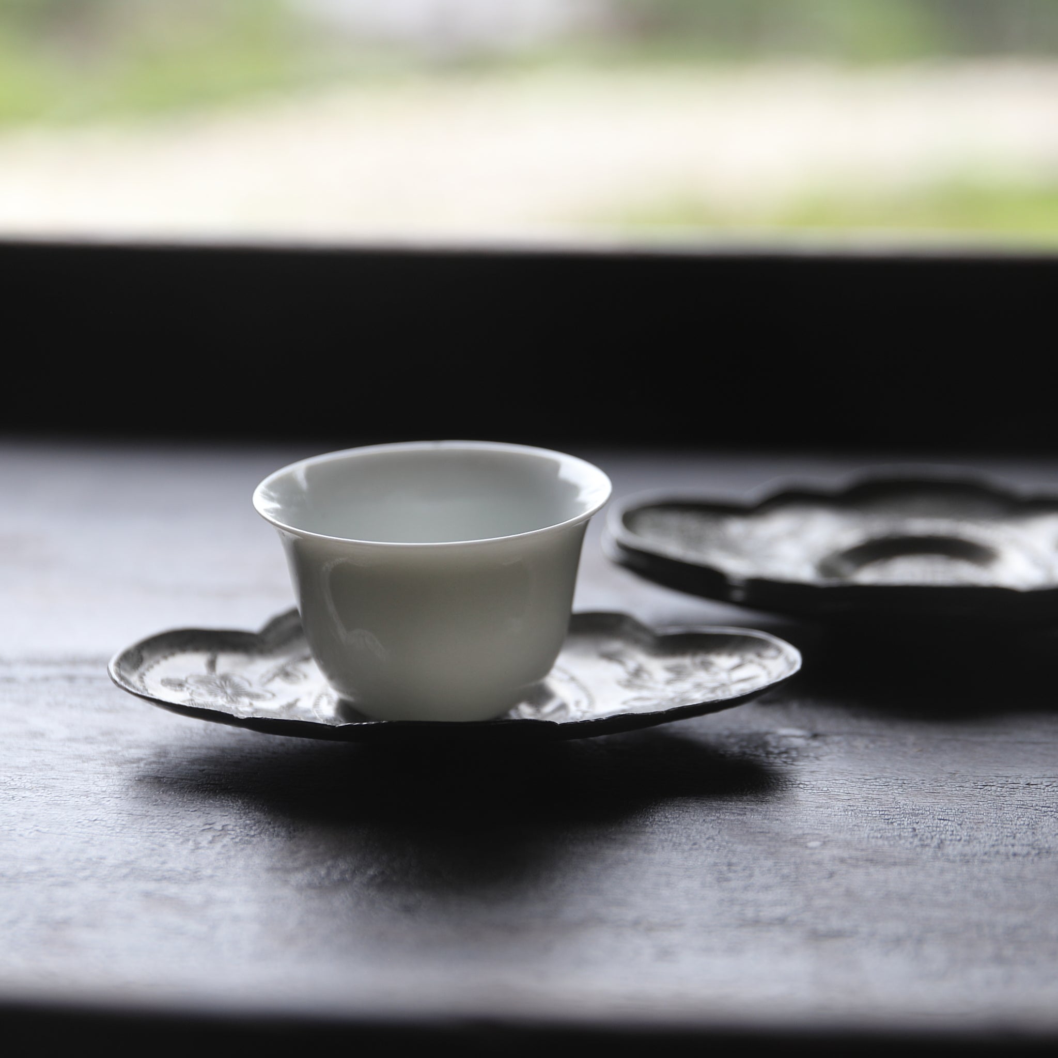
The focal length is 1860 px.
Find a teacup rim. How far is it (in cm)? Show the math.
Position in the image: (434, 447)
Opposite edges: (253, 497), (611, 485)
Apparent size = sqrt((611 - 253)**2 + (497 - 485)**2) = 358 px
Real size ~ 6.6 cm
Distance = focal length * real size / apparent size = 1860 * 6.6 / 358 = 34.3 cm
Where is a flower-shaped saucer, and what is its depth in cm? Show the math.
Position in the image: (564, 704)
Opposite edges: (120, 684), (797, 668)
Apparent size = sqrt((797 - 120)**2 + (684 - 668)**2) = 677 px
Real size ~ 12.2 cm
Distance = focal length * real size / apparent size = 1860 * 12.2 / 677 = 33.5 cm
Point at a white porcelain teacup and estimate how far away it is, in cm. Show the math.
Position in the image: (435, 568)
Opposite edges: (292, 575), (578, 562)
Apparent size = sqrt((578 - 292)**2 + (575 - 562)**2) = 286 px
Real size ~ 4.9 cm
Distance = focal length * real size / apparent size = 1860 * 4.9 / 286 = 31.9 cm
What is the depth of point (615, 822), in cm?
30.3
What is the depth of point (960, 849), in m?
0.297
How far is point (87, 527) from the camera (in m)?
0.460
